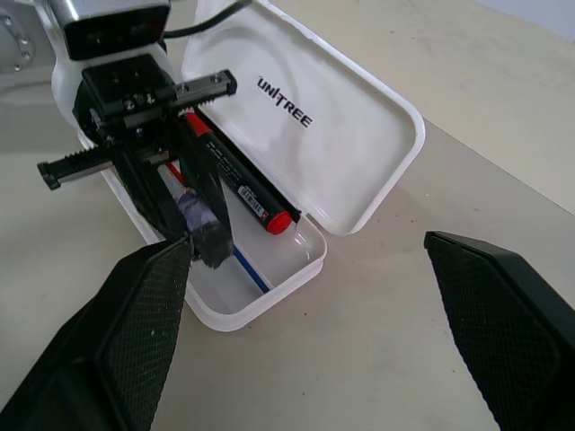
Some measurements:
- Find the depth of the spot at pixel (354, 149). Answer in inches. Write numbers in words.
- Nine inches
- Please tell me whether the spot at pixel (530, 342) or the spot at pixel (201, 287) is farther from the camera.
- The spot at pixel (201, 287)
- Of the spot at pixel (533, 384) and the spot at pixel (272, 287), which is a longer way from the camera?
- The spot at pixel (272, 287)
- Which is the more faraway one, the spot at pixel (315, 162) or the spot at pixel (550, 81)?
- The spot at pixel (550, 81)
